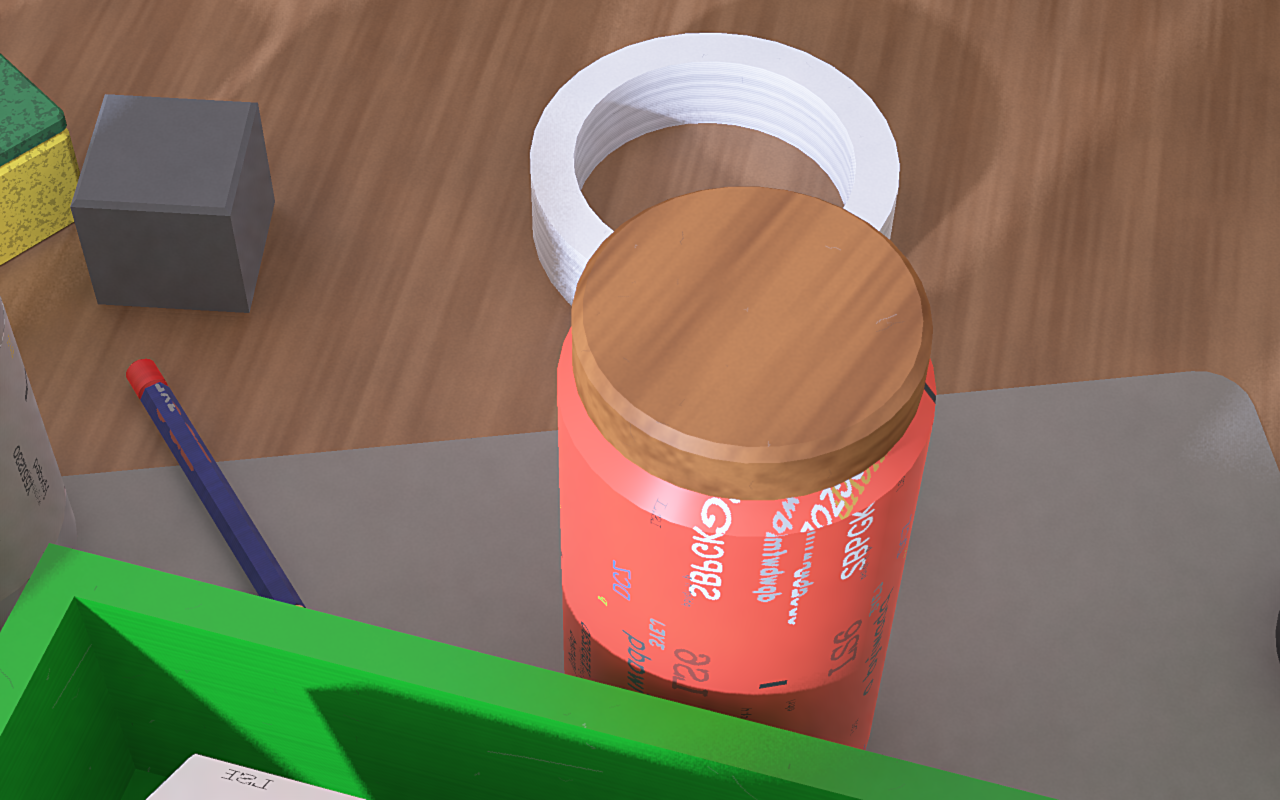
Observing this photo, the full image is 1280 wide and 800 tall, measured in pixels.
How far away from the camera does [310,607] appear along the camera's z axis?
1.689 feet

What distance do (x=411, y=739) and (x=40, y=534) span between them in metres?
0.118

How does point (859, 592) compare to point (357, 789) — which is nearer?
point (859, 592)

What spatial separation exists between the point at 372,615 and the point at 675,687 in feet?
0.380

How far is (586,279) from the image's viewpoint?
1.270 feet

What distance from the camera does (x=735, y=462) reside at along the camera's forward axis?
0.365 metres

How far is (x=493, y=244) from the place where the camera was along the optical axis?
58.8 cm

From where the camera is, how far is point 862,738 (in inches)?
18.56

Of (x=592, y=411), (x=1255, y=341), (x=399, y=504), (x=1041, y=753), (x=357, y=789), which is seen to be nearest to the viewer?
(x=592, y=411)

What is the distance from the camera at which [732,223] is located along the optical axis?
0.396 metres

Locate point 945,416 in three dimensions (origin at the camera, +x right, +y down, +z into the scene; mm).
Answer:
(79, 4, 553)

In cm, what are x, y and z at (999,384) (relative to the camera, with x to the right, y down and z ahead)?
(9.4, -0.4, 56.1)

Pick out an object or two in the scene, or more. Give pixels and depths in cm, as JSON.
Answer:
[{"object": "jar", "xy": [742, 457], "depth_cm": 36.5}, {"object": "block", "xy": [175, 203], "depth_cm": 54.0}]

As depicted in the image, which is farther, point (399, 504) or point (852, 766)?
point (399, 504)

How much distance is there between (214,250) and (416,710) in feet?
0.570

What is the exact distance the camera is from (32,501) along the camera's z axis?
48.9cm

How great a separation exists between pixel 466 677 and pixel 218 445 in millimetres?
153

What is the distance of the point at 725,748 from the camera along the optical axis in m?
0.409
